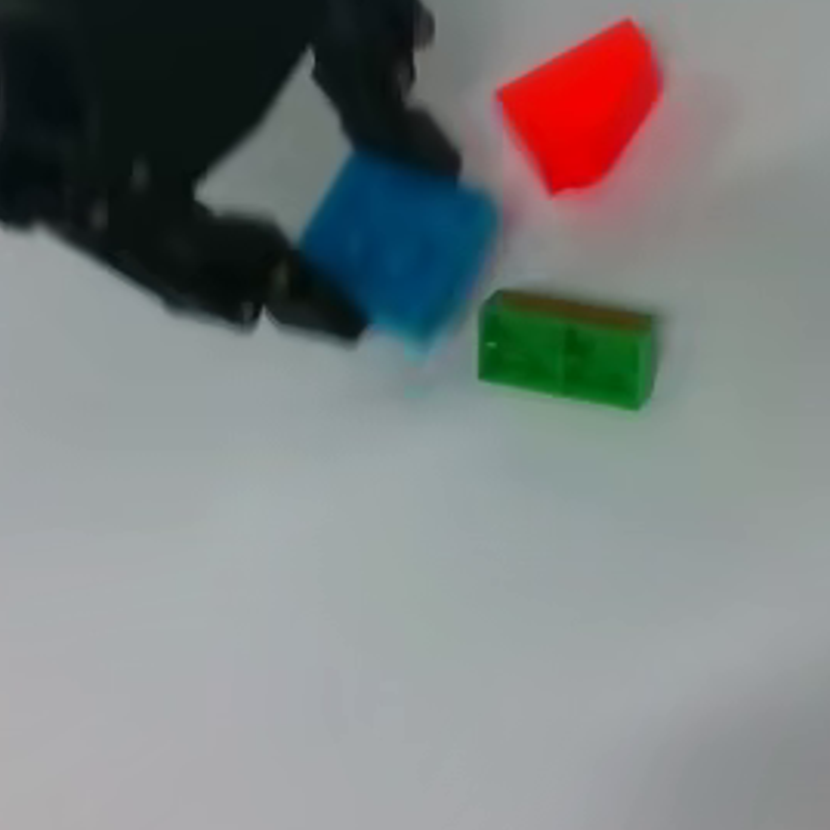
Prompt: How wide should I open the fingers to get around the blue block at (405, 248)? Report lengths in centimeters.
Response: 3.3 cm.

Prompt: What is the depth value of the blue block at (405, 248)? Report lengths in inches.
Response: 13.7 in.

